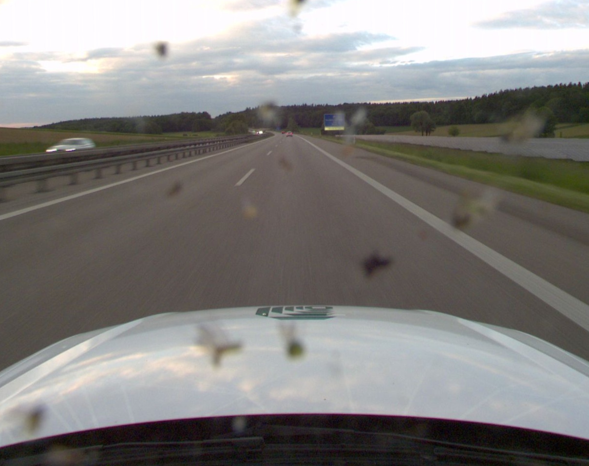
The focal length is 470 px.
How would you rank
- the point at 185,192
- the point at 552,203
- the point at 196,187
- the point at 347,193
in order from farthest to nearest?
the point at 196,187, the point at 185,192, the point at 347,193, the point at 552,203

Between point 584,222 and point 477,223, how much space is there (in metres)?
1.68

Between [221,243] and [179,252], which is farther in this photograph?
[221,243]

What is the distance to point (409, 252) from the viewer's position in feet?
19.7

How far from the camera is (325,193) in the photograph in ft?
37.0

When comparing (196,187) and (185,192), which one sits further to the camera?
(196,187)

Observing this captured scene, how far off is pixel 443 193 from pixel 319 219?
4280mm

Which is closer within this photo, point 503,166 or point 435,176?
point 435,176

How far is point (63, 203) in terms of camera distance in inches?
416

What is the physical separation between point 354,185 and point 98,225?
698cm

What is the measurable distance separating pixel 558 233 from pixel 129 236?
20.2ft

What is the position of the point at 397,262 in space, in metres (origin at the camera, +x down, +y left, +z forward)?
(0.30, -1.17, 5.60)

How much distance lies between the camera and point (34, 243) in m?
6.64

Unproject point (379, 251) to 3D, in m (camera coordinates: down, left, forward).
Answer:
(0.19, -1.04, 6.05)

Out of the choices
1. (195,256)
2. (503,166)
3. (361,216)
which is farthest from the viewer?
(503,166)

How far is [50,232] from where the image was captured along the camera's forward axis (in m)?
7.51

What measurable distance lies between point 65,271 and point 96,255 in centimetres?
57

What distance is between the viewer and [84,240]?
6941 millimetres

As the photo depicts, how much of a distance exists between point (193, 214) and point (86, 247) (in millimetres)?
2510

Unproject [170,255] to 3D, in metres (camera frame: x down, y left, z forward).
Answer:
(0.25, 1.54, 6.01)

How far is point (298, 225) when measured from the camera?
769 centimetres

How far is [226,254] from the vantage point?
6.15 metres

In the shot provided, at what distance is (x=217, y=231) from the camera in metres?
7.31
